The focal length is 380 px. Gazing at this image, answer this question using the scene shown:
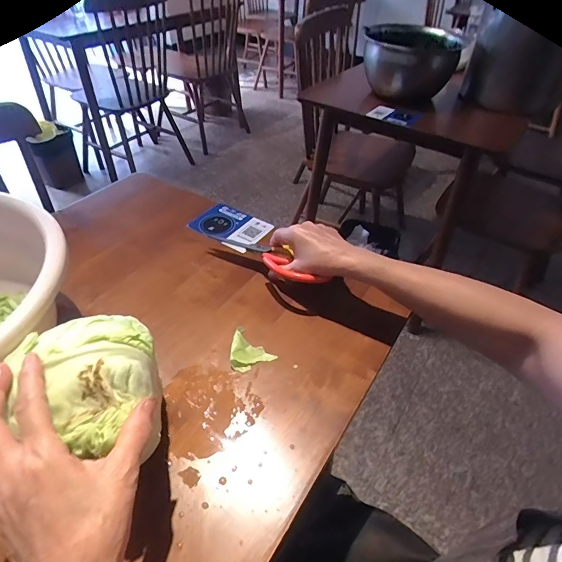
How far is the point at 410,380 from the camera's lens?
1.299 meters

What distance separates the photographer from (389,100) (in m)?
1.099

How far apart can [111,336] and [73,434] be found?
0.078 metres

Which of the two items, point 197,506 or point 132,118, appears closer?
point 197,506

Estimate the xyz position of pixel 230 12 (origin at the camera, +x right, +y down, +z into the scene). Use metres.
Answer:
(-0.288, -1.526, 2.168)

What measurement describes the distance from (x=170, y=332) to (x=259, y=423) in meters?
0.174

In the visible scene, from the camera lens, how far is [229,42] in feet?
7.714

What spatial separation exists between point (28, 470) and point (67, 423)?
0.046 meters

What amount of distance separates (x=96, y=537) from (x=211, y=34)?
2.516 m

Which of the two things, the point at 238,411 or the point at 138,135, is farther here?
the point at 138,135

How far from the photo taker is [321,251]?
478 millimetres

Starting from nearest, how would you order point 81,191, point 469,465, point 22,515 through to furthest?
point 22,515, point 469,465, point 81,191

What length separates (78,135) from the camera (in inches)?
88.04

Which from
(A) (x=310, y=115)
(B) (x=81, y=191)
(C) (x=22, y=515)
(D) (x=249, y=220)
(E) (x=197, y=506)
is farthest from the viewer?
(B) (x=81, y=191)

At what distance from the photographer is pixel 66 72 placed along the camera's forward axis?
232.3 centimetres

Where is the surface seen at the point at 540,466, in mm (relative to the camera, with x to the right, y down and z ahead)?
(731, 523, 1073)

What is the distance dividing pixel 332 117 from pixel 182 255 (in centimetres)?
85.3

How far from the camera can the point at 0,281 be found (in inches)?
21.74

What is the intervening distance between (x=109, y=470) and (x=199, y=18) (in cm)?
241.1

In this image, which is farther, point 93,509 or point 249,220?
point 249,220

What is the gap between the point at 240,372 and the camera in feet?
1.465

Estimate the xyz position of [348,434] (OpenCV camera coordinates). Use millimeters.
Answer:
(209, 477, 1181)

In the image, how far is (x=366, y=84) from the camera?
1.162 meters
